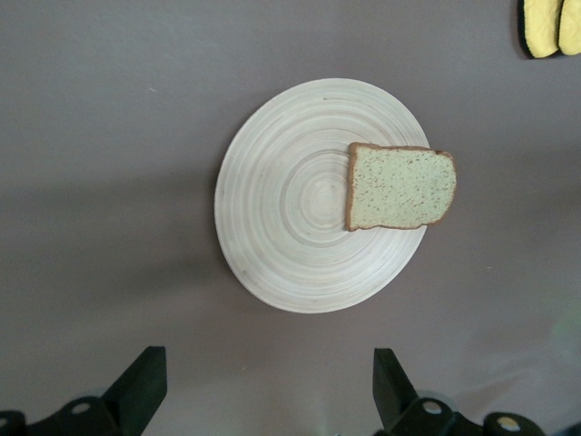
Q1. I need to know which is nearer the camera, the surface at x=223, y=128 or the surface at x=303, y=282. Use a full sentence.
A1. In the comparison between the surface at x=223, y=128 and the surface at x=303, y=282, the closer to the camera is the surface at x=223, y=128.

Q2. Does the surface at x=142, y=161 sit beyond the 20 cm mark from the camera? (Y/N)
A2. Y

Q3. What is the direct line distance between the surface at x=223, y=128 and the surface at x=142, y=161? Use a full sentence.
A3. The distance from the surface at x=223, y=128 to the surface at x=142, y=161 is 9.6 cm.

Q4. Tell me how far into the scene the surface at x=494, y=185 sits, measured from the camera. Use a full sentence.
A4. From where the picture was taken, the surface at x=494, y=185 is about 56.4 cm away.

Q5. Along the viewing direction, how far away is the surface at x=247, y=179? Use a full sentence.
A5. The camera sees the surface at x=247, y=179 at a depth of 40.7 cm.

Q6. From the camera, how far is the surface at x=407, y=54? Use a full sentence.
A6. The surface at x=407, y=54 lies at roughly 45.4 cm from the camera.

Q7. Give me the range from the camera to the surface at x=180, y=328. Use a full sentence.
A7. The camera sees the surface at x=180, y=328 at a depth of 45.3 cm.

